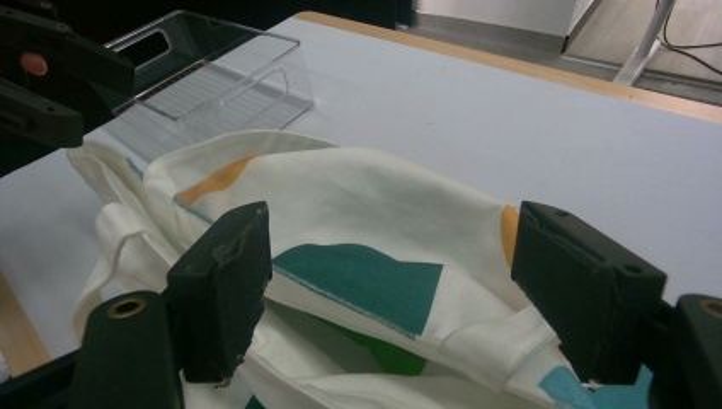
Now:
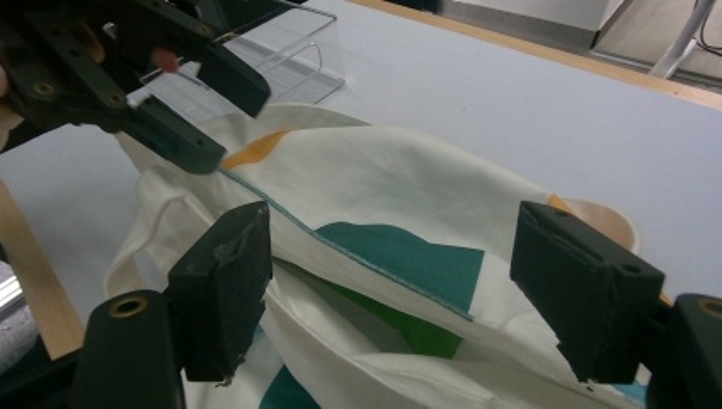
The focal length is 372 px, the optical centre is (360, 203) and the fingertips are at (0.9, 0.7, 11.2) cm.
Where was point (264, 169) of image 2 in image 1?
[231, 196]
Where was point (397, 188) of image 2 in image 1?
[361, 207]
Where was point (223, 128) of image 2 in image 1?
[188, 158]
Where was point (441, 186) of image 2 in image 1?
[404, 203]
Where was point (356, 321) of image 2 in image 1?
[322, 342]
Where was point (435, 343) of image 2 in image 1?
[402, 359]
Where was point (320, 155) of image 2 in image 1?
[285, 180]
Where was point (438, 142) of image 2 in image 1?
[398, 160]
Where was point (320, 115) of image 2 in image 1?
[285, 139]
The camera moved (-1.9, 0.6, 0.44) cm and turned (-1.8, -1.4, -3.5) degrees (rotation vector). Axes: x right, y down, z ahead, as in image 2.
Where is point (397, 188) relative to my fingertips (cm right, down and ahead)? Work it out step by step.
Same point in image 1: (361, 207)
Lens distortion: small
Corrected for the turn = (361, 207) rotated by (1.8, 1.4, 3.5) degrees = (370, 196)
Disparity in x = 370 - 397 = -27 px
Pixels from centre = 370 - 360 = 10 px
Depth = (focal length * move right - pixels from centre * move ahead) / disparity = (372 * (-1.9) - 10 * 0.44) / (-27) = (-706.8 - 4.4) / (-27) = -711.2 / (-27) = 26.3 cm
Right of the camera = (x - centre x) * depth / focal length = (397 - 360) * 26.3 / 372 = 2.6 cm
Down from the camera = (y - centre y) * depth / focal length = (188 - 203) * 26.3 / 372 = -1.1 cm
From the fingertips = (right, down, depth) - fingertips = (2.6, -1.1, 26.3) - (0.9, 0.7, 11.2) = (1.7, -1.8, 15.1) cm
Between the fingers? no
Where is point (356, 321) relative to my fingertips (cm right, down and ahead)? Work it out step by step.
Same point in image 1: (322, 342)
Lens distortion: small
Corrected for the turn = (322, 342) rotated by (1.8, 1.4, 3.5) degrees = (324, 326)
Disparity in x = 324 - 356 = -32 px
Pixels from centre = 324 - 360 = -36 px
Depth = (focal length * move right - pixels from centre * move ahead) / disparity = (372 * (-1.9) - (-36) * 0.44) / (-32) = (-706.8 - (-15.84)) / (-32) = -690.96 / (-32) = 21.6 cm
Right of the camera = (x - centre x) * depth / focal length = (356 - 360) * 21.6 / 372 = -0.2 cm
Down from the camera = (y - centre y) * depth / focal length = (321 - 203) * 21.6 / 372 = 6.9 cm
From the fingertips = (right, down, depth) - fingertips = (-0.2, 6.9, 21.6) - (0.9, 0.7, 11.2) = (-1.1, 6.2, 10.4) cm
Between the fingers? no
